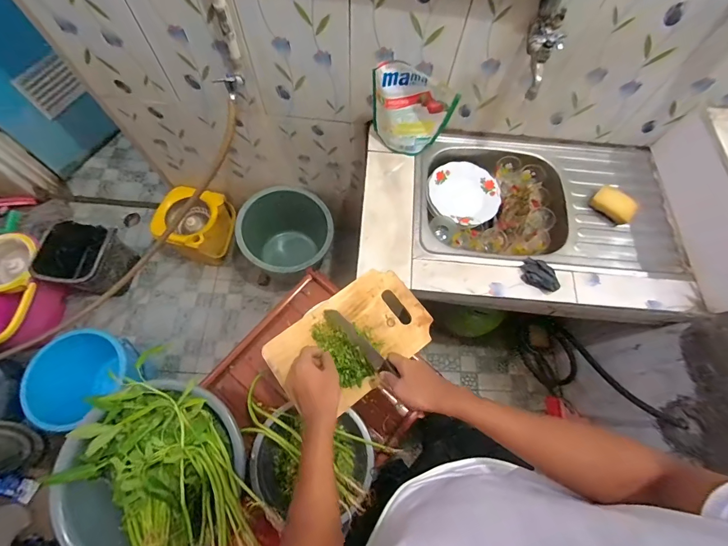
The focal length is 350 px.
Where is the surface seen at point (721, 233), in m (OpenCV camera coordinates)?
(0.812, -0.089, 0.787)

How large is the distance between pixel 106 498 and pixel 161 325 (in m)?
0.97

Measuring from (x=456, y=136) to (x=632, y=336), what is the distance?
78.4 cm

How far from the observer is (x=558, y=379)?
1353 millimetres

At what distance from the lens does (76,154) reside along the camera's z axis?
1629mm

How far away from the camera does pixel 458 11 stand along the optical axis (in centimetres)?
70.4

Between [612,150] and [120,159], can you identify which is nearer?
[612,150]

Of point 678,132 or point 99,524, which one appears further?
point 678,132

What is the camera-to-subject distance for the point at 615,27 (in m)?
0.70

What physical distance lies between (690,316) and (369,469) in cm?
82.5

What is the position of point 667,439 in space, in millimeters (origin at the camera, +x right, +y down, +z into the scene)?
(792, 435, 904)

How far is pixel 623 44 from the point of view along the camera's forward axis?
0.73 m

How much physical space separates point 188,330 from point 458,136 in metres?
1.24

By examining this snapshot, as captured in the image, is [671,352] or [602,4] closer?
[602,4]

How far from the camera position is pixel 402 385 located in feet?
1.65

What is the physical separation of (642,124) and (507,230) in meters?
0.46

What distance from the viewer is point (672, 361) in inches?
35.55

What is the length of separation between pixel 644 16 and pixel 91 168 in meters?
2.20

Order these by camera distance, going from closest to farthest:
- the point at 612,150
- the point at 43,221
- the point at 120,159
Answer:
1. the point at 612,150
2. the point at 43,221
3. the point at 120,159

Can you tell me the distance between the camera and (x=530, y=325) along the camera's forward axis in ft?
4.60

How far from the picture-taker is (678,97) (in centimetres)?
84.2

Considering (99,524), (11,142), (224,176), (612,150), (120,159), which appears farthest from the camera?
(120,159)

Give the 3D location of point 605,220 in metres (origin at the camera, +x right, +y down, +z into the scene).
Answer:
(0.643, -0.140, 0.920)
